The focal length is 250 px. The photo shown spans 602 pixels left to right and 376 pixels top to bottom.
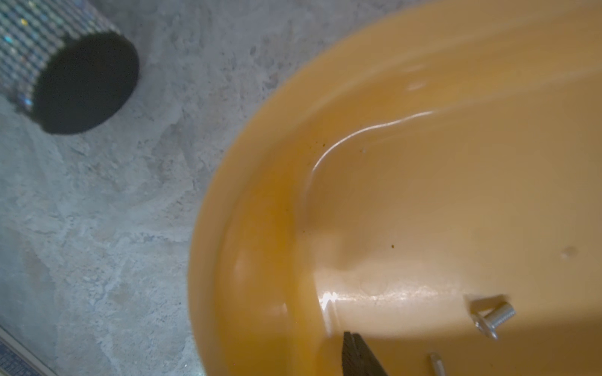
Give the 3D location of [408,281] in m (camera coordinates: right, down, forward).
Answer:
(0.048, 0.039, 0.112)

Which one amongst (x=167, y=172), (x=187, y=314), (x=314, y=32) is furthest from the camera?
(x=187, y=314)

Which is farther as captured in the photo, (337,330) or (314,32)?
(337,330)

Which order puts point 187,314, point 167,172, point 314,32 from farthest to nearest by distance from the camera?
1. point 187,314
2. point 167,172
3. point 314,32

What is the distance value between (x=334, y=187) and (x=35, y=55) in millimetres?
97

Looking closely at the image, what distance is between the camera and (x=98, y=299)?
0.133 metres

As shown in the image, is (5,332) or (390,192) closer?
(390,192)

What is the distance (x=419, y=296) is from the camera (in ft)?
0.371

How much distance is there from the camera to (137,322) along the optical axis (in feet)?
0.443

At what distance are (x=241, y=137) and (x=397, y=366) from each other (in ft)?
0.412

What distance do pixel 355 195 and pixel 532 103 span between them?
67mm

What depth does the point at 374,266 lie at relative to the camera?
4.41 inches

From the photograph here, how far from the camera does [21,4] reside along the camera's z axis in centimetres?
6.8

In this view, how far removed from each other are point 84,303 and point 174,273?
0.191ft

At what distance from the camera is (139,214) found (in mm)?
117

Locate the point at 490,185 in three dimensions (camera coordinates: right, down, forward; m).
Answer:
(0.074, -0.001, 0.097)

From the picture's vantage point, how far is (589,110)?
8.6cm

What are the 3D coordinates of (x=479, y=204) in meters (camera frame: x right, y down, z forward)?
(0.072, 0.006, 0.100)

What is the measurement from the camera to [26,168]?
0.116 metres

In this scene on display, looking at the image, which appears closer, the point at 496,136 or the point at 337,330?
the point at 496,136

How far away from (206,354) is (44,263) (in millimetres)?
120

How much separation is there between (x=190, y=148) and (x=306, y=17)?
0.064 metres

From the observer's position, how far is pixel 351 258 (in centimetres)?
11.2
